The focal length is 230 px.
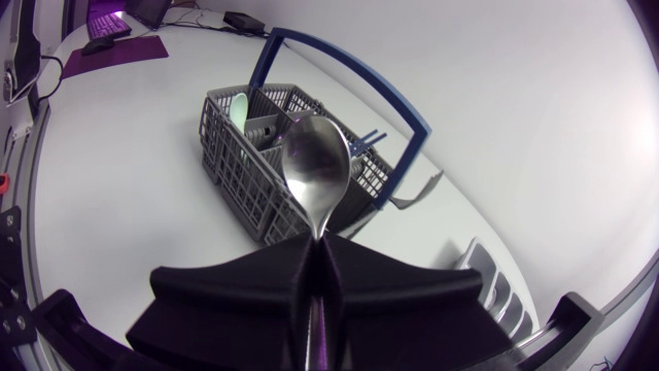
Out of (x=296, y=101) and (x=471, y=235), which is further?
(x=471, y=235)

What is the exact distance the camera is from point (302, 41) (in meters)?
0.21

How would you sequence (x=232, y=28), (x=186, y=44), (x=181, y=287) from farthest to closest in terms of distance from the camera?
(x=232, y=28) > (x=186, y=44) > (x=181, y=287)

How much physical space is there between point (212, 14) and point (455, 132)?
4.382ft

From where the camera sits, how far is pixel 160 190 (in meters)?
0.26

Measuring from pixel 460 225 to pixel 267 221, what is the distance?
1.579ft

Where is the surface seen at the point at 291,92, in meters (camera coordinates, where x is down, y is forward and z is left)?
(-0.126, 0.346, 0.044)

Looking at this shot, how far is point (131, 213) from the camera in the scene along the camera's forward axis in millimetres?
213

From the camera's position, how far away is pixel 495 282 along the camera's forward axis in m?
0.34

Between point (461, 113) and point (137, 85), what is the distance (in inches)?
32.74

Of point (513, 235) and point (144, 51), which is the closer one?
point (144, 51)

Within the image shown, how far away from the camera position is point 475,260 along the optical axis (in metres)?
0.38

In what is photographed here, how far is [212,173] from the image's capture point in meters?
0.30

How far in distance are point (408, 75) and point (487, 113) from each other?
269 mm

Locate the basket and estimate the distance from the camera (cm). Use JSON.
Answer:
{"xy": [257, 170], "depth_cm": 20.9}

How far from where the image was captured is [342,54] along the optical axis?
0.19 meters

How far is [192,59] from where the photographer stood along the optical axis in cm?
53.5

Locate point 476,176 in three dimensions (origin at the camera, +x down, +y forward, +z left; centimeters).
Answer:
(0.9, 58.2, -46.1)
